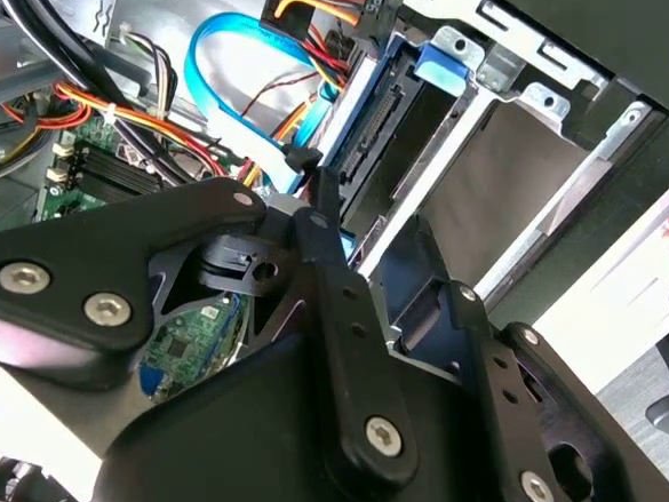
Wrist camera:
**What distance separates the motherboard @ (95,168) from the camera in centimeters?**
Approximately 31.1 centimeters

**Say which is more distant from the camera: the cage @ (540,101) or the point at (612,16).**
The cage @ (540,101)

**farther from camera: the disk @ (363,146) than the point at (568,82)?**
Yes

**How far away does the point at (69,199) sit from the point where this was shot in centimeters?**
Approximately 33.0 centimeters

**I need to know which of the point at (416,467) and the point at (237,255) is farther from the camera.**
The point at (237,255)

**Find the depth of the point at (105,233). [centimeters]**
Approximately 7.9 centimeters

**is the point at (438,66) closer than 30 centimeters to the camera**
Yes

